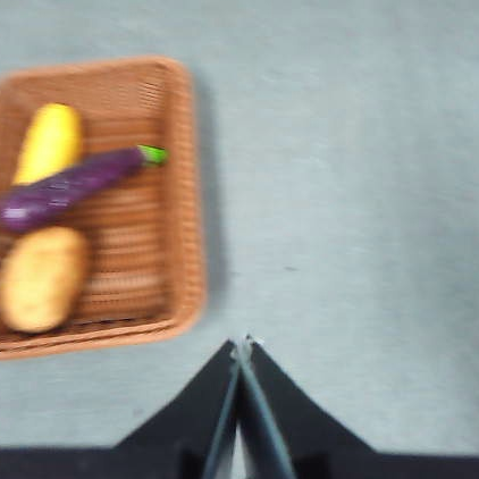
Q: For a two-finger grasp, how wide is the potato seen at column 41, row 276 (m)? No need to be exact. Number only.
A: 0.06
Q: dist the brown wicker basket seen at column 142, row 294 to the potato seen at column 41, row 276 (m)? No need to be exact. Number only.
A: 0.09
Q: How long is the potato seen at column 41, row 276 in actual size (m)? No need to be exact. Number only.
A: 0.09
